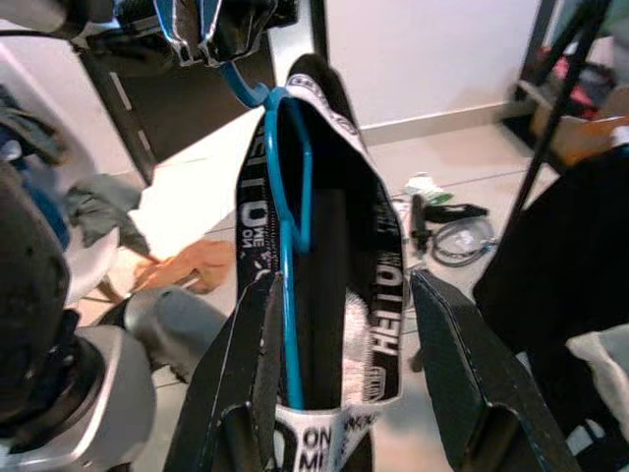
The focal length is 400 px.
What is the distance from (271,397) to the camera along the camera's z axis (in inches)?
3.18

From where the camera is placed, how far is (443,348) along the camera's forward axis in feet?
0.281

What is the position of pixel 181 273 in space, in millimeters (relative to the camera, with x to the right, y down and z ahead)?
(-353, 113, 1060)

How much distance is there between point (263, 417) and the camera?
0.245 ft

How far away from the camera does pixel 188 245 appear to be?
1.118m

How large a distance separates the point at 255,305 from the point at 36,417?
0.298m

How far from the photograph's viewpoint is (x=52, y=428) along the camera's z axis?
29.7 centimetres

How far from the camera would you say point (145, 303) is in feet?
1.472

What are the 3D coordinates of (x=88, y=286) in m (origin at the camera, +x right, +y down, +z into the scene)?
(-0.467, 0.114, 0.822)

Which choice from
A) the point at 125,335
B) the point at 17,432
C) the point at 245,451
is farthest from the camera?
the point at 125,335

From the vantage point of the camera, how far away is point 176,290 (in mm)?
480

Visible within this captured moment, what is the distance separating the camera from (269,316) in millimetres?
87

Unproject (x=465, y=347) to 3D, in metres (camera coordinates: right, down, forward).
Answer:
(0.030, 0.023, 0.078)

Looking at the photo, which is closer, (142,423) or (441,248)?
(142,423)

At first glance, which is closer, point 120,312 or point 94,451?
point 94,451

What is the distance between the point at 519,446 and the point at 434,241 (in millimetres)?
1152

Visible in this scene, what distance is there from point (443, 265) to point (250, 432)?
3.743 feet

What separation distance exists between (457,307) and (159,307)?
0.419 metres

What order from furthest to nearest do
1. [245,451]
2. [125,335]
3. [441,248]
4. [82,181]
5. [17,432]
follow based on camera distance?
[441,248] → [82,181] → [125,335] → [17,432] → [245,451]

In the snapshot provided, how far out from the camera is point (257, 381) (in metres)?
0.073

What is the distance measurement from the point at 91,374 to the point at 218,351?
0.307 metres

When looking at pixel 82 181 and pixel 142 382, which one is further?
pixel 82 181

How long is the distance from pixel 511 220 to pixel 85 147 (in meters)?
0.859
